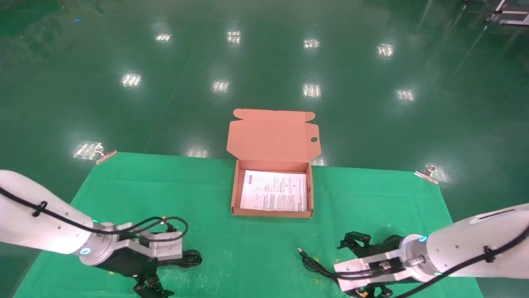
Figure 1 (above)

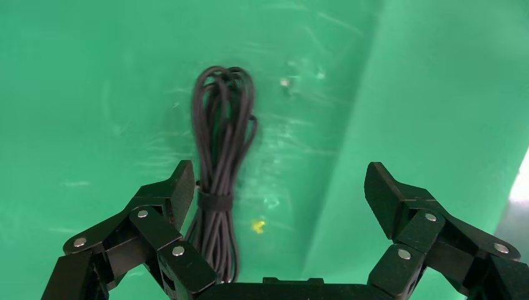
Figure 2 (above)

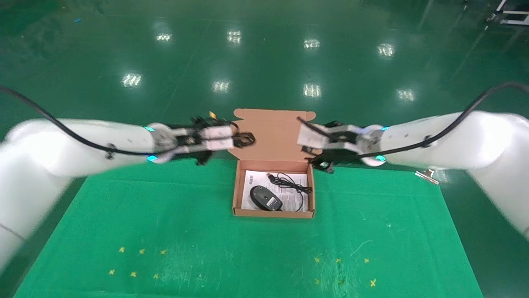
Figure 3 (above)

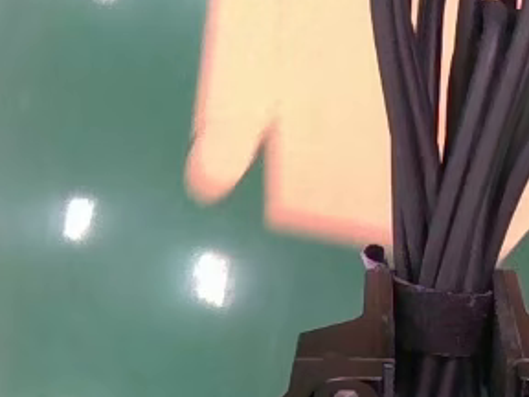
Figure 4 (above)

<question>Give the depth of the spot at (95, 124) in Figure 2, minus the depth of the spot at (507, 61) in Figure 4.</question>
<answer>0.066 metres</answer>
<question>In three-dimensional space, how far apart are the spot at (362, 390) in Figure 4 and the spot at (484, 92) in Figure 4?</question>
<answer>0.059 metres</answer>
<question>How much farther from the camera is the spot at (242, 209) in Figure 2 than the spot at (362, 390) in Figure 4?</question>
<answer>0.100 metres</answer>
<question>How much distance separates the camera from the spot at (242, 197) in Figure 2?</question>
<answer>0.217 metres</answer>
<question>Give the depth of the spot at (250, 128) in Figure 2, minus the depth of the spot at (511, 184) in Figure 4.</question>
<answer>0.062 metres</answer>
